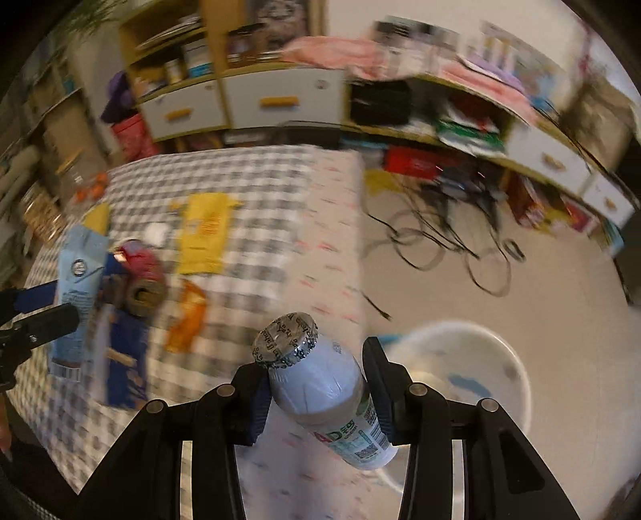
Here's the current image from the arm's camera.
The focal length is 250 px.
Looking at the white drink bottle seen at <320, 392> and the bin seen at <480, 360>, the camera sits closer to the white drink bottle.
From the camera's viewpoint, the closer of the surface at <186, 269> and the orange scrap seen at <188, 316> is the orange scrap seen at <188, 316>.
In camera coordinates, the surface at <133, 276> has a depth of 8 inches.
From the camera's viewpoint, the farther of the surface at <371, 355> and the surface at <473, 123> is the surface at <473, 123>.
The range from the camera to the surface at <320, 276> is 10 inches.
